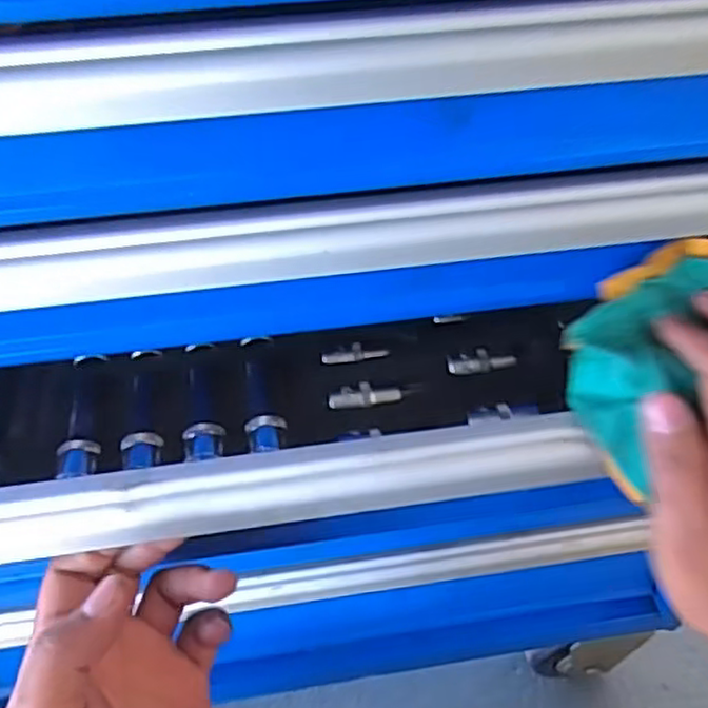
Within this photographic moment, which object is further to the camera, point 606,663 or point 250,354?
point 606,663

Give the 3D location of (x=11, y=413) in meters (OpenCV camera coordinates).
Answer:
(-0.184, 0.032, 0.385)

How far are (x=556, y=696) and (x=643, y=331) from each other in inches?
24.96

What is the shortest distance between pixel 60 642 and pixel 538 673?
0.704 meters

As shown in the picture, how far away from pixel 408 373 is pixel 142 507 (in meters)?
0.159

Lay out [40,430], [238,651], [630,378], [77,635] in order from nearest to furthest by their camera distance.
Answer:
1. [77,635]
2. [630,378]
3. [40,430]
4. [238,651]

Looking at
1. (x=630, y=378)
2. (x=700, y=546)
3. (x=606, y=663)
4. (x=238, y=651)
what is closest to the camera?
(x=700, y=546)

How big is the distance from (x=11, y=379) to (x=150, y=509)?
150mm

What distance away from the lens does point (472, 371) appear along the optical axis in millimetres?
397

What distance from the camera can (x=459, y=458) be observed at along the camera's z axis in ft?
1.067

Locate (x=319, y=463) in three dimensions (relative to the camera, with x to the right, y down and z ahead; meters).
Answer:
(-0.015, 0.049, 0.322)

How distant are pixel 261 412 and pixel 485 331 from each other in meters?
0.139

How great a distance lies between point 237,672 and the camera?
25.00 inches

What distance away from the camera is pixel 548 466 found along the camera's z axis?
32.6 cm

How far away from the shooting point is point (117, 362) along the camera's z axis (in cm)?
40.6

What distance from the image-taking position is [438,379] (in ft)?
1.289

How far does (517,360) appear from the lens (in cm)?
40.0

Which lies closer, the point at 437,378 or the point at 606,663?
the point at 437,378

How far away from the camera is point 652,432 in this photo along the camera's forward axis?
305 mm

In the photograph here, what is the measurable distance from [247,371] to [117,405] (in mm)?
71

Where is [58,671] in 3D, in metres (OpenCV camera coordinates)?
(-0.103, 0.111, 0.250)

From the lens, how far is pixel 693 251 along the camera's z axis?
1.131 ft

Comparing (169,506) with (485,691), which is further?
(485,691)
